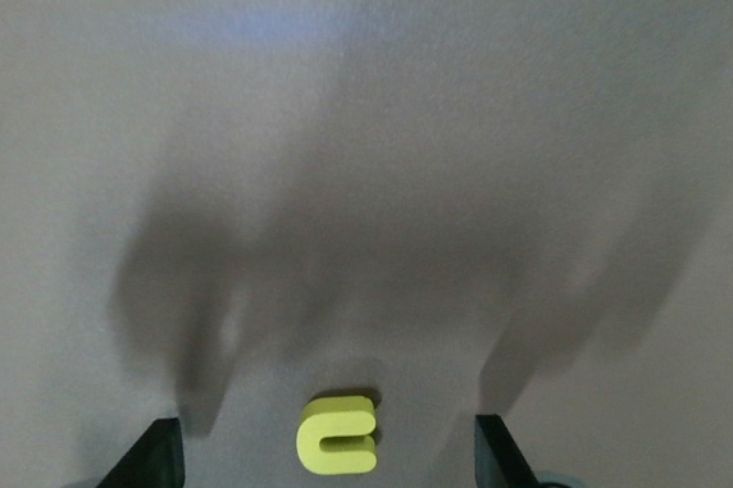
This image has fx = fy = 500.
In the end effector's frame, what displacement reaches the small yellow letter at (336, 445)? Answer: Right by 0.3cm; down by 0.1cm; back by 1.2cm.
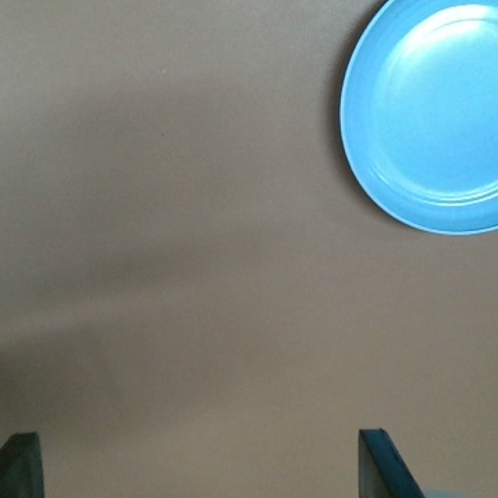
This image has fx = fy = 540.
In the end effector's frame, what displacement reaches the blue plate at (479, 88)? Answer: Right by 19.4cm; up by 14.7cm; forward by 25.3cm.
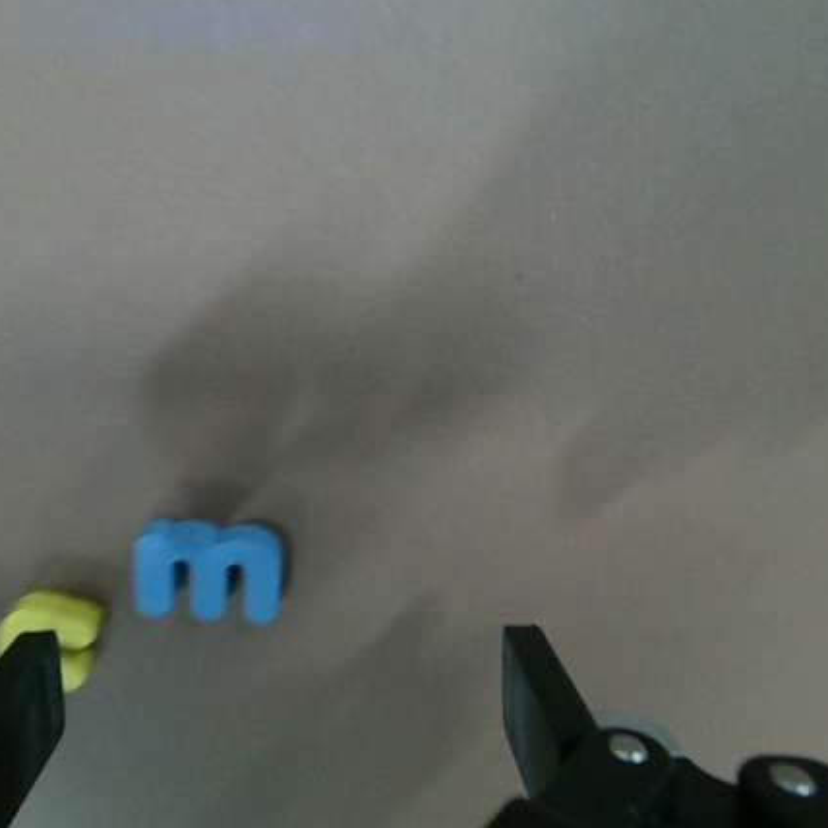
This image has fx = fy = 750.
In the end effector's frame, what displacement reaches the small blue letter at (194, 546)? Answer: Left by 2.4cm; up by 1.2cm; forward by 2.5cm.
